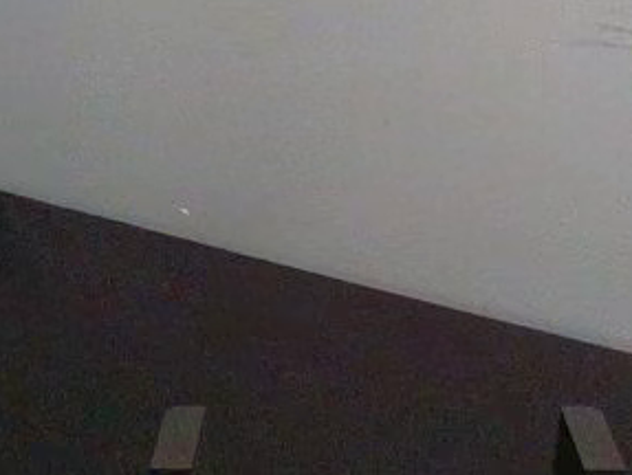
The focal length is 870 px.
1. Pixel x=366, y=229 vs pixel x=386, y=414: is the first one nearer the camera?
No.
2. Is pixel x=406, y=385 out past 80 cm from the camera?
No.
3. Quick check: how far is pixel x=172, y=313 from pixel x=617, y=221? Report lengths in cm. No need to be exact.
20 cm.
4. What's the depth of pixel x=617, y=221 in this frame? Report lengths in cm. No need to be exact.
39 cm.
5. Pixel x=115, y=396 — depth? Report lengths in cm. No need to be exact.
36 cm.
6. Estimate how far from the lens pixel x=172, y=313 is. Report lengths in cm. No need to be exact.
40 cm.
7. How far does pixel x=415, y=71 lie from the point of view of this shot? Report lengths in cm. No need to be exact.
38 cm.
